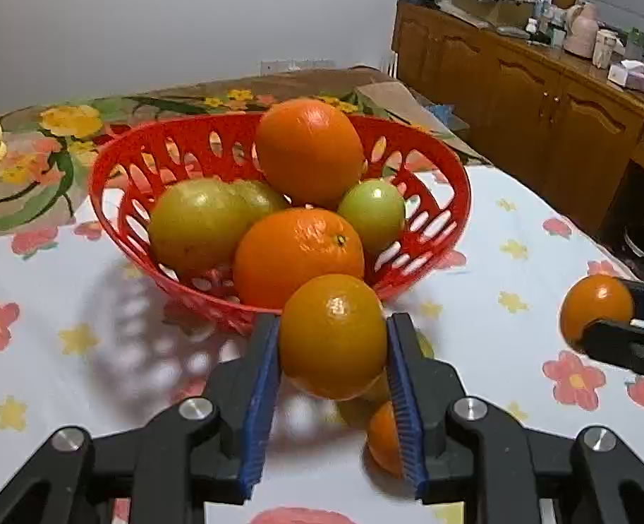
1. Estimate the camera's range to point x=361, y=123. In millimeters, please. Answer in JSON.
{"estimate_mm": 351}
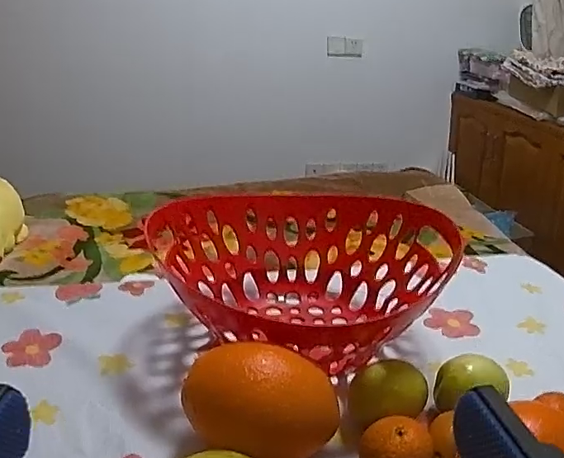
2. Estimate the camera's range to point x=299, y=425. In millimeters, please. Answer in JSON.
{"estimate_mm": 259}
